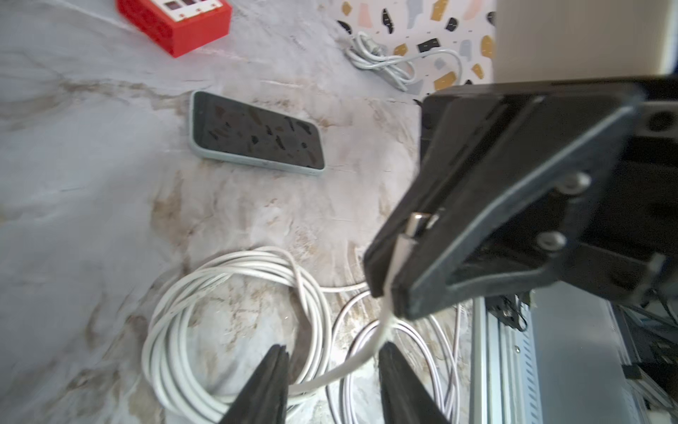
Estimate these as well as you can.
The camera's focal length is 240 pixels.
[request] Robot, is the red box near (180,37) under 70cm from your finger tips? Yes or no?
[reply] yes
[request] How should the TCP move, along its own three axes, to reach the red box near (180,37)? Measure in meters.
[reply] left: 0.163m; up: 0.136m; forward: 0.242m
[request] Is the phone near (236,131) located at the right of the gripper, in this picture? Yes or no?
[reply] no
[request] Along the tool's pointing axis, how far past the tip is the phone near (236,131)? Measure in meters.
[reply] 0.199m
